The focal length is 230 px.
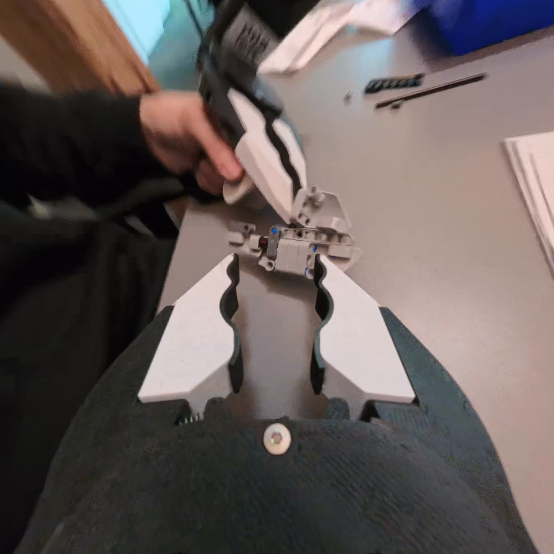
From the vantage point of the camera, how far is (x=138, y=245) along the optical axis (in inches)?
10.66

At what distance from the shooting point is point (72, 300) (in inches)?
7.87

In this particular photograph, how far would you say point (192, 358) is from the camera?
71 mm

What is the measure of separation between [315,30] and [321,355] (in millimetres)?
478

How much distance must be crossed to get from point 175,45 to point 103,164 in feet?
12.883

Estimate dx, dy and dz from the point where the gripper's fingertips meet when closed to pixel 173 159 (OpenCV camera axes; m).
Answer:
(-0.102, -0.101, 0.077)

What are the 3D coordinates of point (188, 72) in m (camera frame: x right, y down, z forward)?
(-0.898, -2.067, 2.353)

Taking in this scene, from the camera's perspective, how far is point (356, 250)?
145mm

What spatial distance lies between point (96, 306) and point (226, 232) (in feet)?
0.445

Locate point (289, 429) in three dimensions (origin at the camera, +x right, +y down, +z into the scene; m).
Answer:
(0.003, 0.034, 0.052)

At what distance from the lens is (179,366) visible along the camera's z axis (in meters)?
0.069

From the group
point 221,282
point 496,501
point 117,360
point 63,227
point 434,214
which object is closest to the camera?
point 496,501

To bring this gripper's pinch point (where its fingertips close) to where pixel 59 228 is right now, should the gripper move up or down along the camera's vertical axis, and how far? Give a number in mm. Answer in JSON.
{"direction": "up", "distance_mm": 32}

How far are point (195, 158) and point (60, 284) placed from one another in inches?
6.41

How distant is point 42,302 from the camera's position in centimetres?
18.3

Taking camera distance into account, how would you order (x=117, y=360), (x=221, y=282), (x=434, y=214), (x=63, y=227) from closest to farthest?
1. (x=117, y=360)
2. (x=221, y=282)
3. (x=434, y=214)
4. (x=63, y=227)

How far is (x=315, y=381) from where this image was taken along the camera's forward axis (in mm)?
81

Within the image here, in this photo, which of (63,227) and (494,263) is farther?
(63,227)

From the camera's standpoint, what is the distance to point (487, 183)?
0.173m

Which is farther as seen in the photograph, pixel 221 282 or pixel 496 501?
pixel 221 282

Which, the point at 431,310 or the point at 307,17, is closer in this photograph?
the point at 431,310

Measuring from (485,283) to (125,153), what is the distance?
1.070ft

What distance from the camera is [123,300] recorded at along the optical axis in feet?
0.742

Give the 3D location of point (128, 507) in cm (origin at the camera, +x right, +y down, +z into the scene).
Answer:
(-2.6, 4.0, 4.1)

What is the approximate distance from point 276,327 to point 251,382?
0.042 meters

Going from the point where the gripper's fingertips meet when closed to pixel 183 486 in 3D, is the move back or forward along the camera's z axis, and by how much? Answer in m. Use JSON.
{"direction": "back", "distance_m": 0.110}

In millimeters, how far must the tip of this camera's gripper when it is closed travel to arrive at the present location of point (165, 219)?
349
